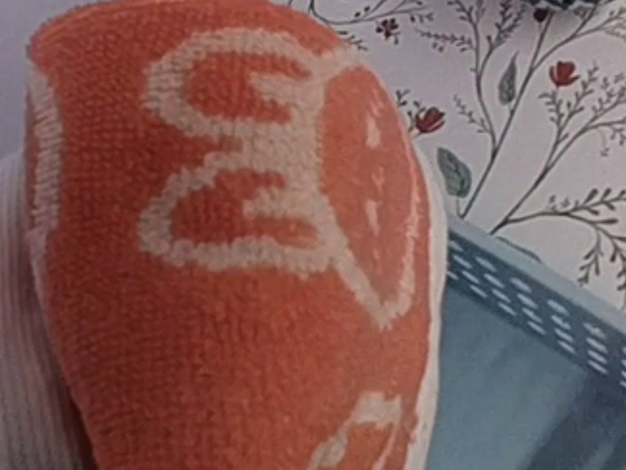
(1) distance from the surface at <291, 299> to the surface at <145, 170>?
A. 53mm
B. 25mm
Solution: B
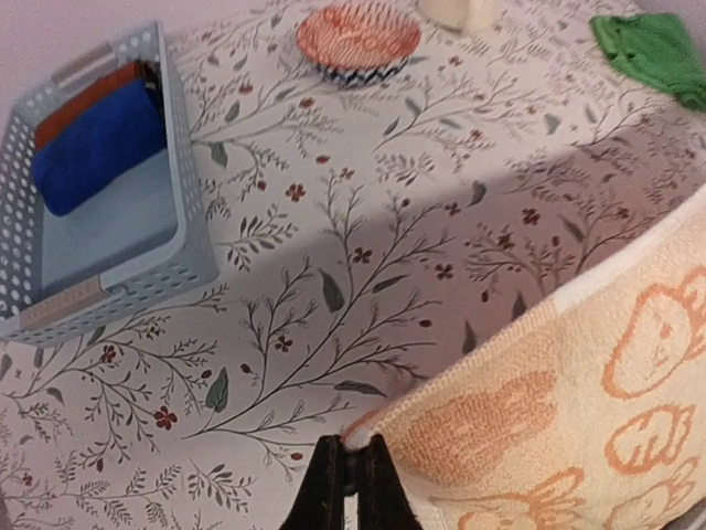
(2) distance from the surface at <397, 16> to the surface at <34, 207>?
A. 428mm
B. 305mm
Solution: A
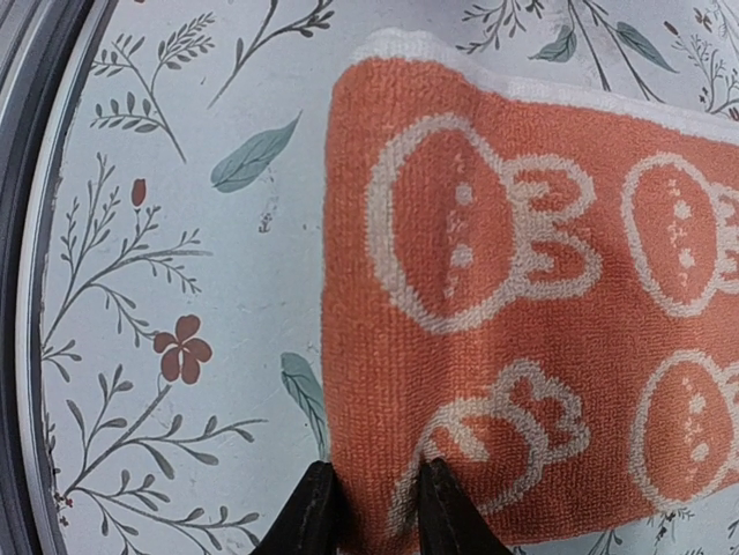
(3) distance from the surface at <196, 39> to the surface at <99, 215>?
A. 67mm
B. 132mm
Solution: A
